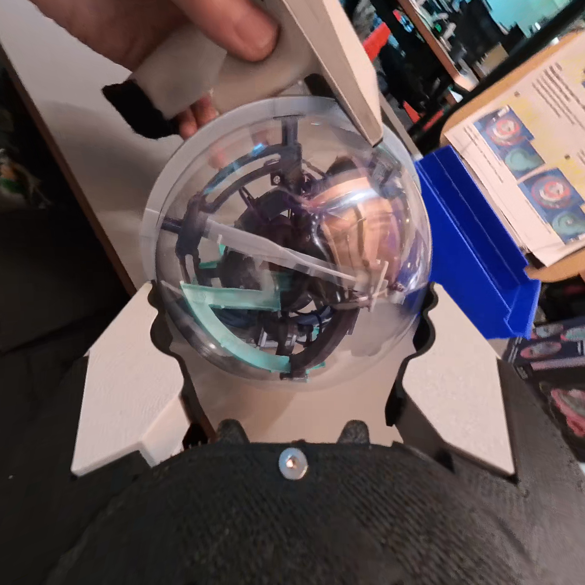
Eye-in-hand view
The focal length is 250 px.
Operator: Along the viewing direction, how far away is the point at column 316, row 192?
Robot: 0.098 m
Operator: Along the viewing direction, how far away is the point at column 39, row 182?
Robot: 0.469 m
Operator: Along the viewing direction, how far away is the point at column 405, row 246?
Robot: 0.106 m
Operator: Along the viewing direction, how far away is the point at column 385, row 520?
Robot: 0.042 m
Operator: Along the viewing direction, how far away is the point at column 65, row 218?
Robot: 0.222 m
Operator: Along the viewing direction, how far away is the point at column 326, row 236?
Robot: 0.099 m
